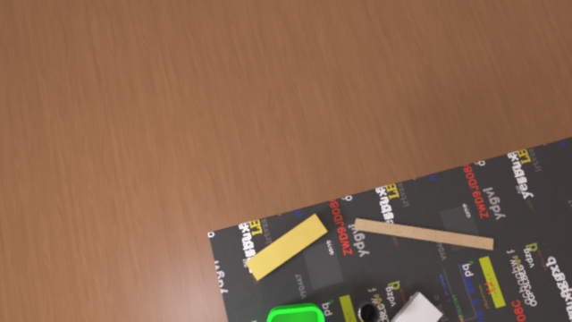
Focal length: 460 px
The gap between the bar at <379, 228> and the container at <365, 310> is 0.106 m.
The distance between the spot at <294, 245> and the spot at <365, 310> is 0.147 m.
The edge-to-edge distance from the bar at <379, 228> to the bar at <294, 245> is 0.046 m.
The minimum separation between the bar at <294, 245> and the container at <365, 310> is 0.114 m.
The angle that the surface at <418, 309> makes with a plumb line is 90 deg.
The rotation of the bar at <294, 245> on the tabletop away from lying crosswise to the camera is 34 deg.
